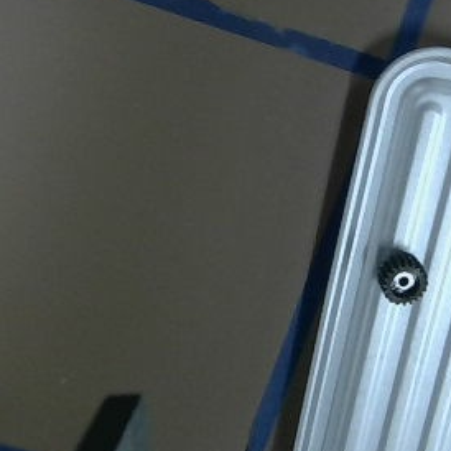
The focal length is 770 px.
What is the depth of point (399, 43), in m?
0.33
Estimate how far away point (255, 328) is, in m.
0.36
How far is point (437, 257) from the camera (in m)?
0.35
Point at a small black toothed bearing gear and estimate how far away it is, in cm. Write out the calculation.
Pixel: (400, 274)
Endpoints: (384, 260), (419, 295)
Apparent size = sqrt((419 - 384)**2 + (295 - 260)**2) = 49 px
True size ~ 2.2 cm
Distance from the camera = focal length * true size / apparent size = 770 * 2.2 / 49 = 34.6 cm
